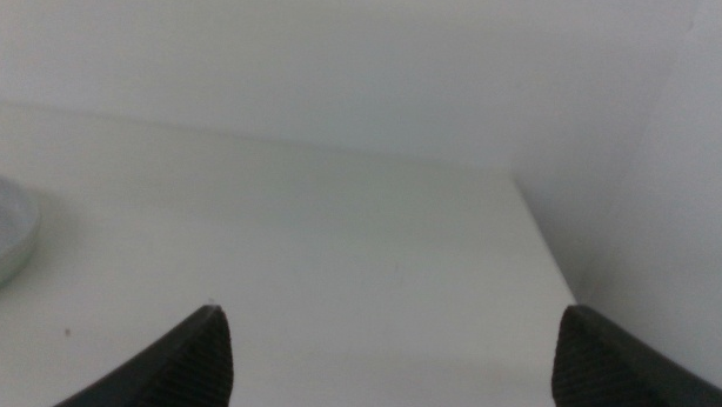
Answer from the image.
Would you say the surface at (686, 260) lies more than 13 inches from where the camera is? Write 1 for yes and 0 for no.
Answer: 1
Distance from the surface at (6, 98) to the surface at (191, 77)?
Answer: The distance is about 8.2 inches.
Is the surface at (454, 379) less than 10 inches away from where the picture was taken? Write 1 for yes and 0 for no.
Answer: 0
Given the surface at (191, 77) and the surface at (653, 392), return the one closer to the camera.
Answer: Going with the surface at (653, 392).
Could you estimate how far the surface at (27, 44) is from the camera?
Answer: Close to 23.3 inches.
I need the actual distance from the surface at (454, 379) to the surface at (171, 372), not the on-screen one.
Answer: Roughly 11.9 inches.
